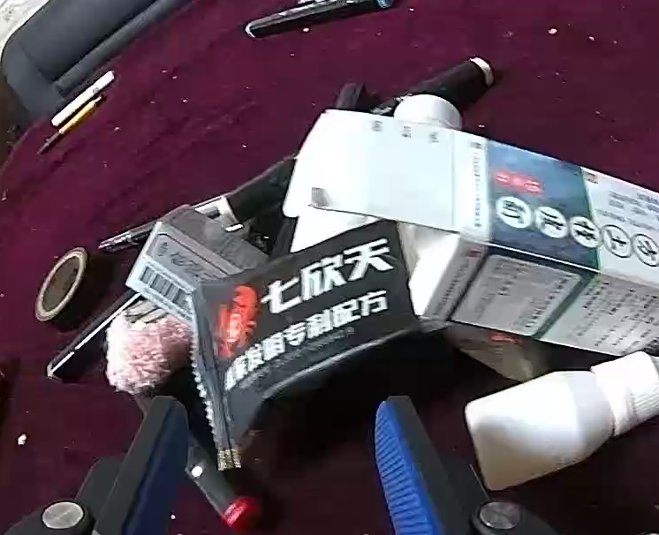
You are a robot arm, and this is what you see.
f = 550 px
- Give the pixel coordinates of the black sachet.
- x=305, y=312
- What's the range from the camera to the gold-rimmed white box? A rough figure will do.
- Not in this picture
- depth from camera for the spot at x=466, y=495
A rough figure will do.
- 3in
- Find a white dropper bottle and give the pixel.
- x=570, y=415
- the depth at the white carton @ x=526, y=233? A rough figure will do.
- 5in
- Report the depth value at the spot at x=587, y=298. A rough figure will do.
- 5in
